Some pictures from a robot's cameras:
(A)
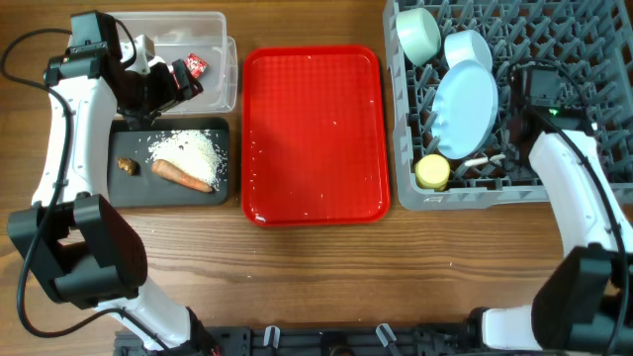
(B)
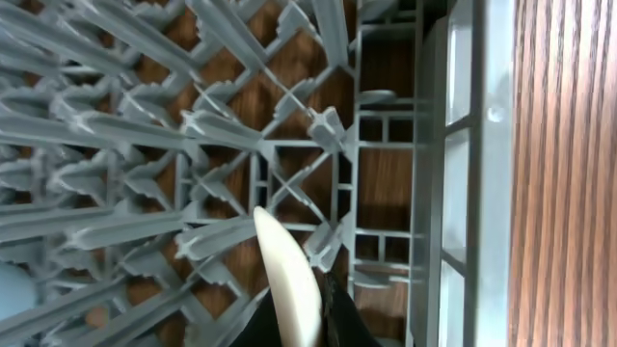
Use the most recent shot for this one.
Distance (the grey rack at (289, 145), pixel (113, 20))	11.8 cm
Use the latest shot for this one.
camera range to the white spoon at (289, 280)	8.5 cm
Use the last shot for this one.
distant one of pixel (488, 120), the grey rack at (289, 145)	the grey rack at (289, 145)
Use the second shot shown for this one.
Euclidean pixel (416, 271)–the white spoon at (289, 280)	12.1 cm
